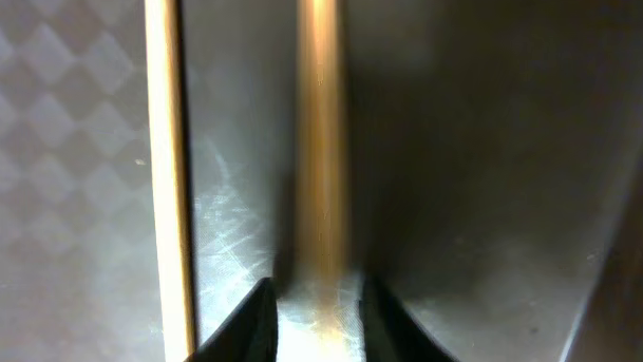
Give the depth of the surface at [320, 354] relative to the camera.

Approximately 102 mm.

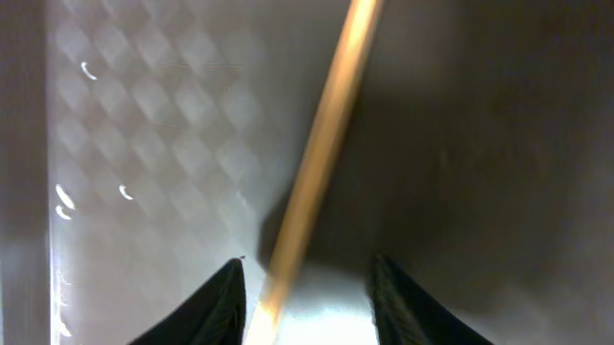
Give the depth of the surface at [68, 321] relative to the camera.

Approximately 136 mm.

